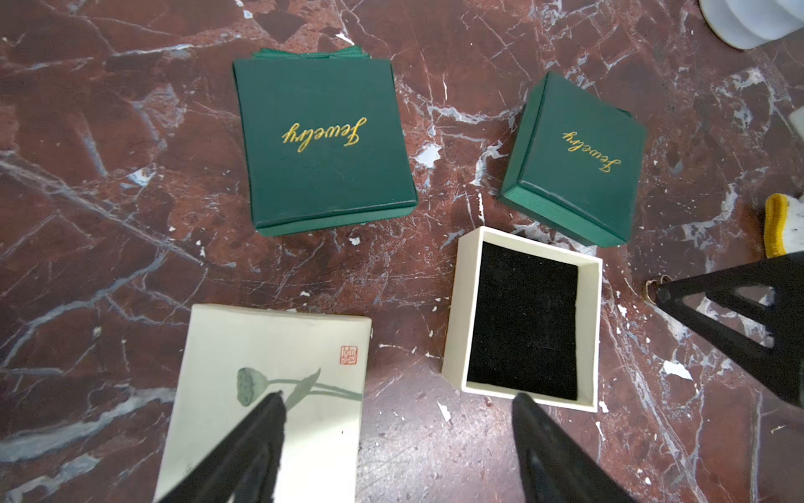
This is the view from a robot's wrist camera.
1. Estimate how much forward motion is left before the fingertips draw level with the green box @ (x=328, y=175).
85 millimeters
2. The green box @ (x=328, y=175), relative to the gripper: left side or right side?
left
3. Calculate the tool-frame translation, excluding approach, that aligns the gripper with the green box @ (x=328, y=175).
left by 37 millimeters; up by 55 millimeters
